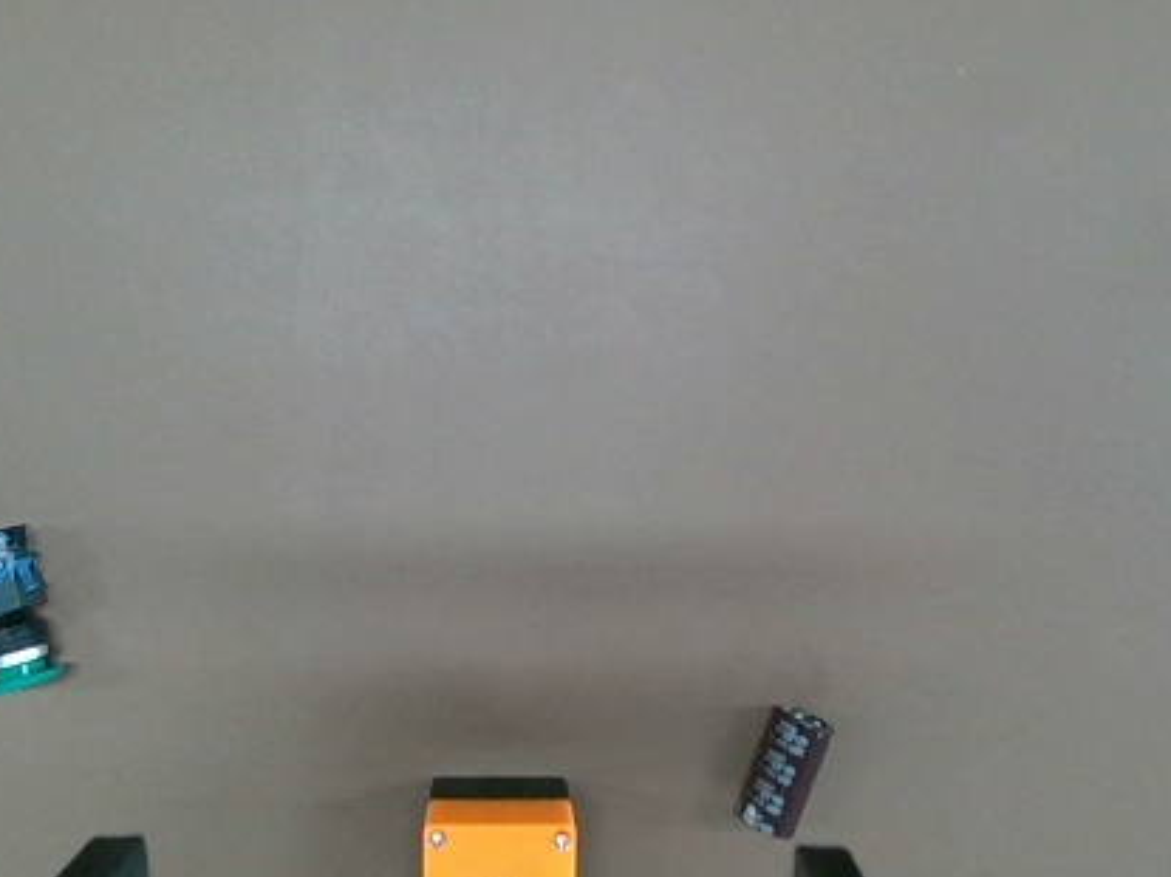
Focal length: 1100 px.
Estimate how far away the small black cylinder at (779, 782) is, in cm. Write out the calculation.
True span ~ 6.6 cm
Opposite edges: (763, 834), (804, 710)
Span in pixels = sqrt((804 - 763)**2 + (834 - 710)**2) = 131 px
Depth = focal length * true span / span in pixels = 1100 * 6.6 / 131 = 55.4 cm
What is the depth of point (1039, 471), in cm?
57.1
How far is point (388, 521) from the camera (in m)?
0.56
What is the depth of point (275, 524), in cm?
55.4
